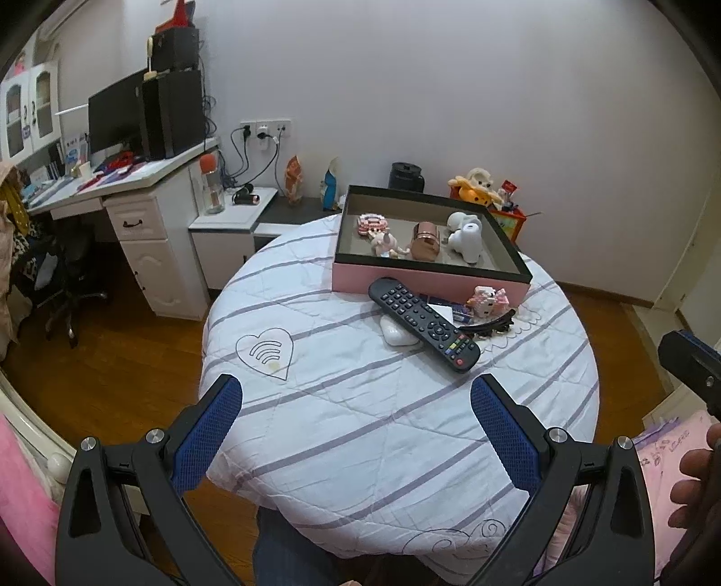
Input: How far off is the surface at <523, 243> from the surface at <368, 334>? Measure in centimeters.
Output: about 147.7 centimeters
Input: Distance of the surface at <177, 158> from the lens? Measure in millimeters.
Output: about 806 millimeters
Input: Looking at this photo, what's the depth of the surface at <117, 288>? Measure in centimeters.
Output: about 127.7 centimeters
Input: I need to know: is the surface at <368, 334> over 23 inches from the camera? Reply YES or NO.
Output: NO
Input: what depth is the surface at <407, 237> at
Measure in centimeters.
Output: about 47.2 centimeters
